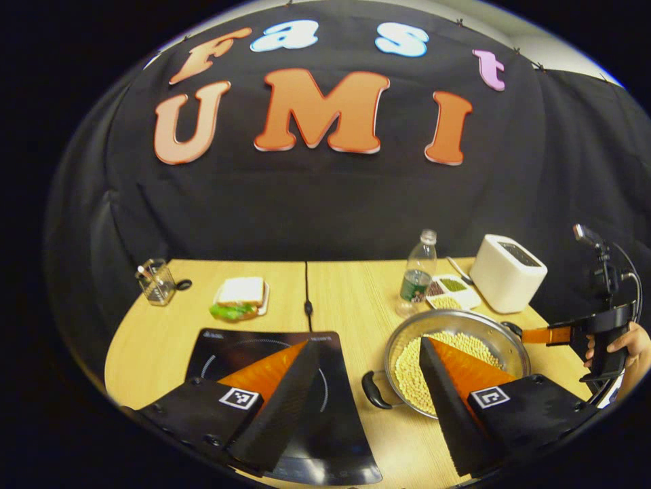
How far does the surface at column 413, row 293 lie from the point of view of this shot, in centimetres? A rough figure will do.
39 cm
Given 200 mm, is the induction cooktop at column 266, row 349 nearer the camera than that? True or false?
False
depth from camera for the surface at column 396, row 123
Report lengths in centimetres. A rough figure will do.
46 cm
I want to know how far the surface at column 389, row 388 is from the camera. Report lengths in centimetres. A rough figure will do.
27 cm
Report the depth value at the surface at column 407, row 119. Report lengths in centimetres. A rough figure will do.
45 cm
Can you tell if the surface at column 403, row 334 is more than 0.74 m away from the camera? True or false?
False
